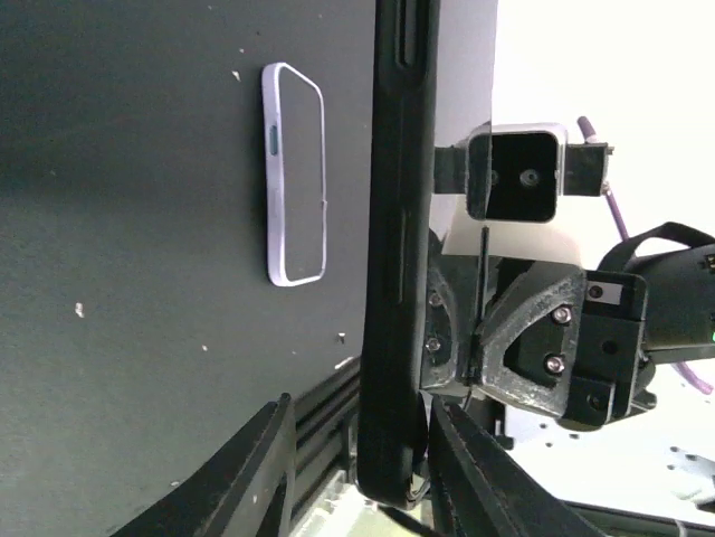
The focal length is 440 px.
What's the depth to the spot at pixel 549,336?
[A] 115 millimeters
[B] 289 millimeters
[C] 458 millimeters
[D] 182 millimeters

D

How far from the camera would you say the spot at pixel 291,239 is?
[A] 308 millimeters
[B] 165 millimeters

A

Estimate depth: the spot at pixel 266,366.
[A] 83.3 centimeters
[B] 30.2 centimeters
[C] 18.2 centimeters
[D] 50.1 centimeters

B

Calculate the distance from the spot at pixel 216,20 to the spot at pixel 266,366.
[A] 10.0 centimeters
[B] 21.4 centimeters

B

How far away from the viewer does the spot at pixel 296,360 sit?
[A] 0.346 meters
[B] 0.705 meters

A

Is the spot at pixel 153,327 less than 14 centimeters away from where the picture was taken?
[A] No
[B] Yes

A

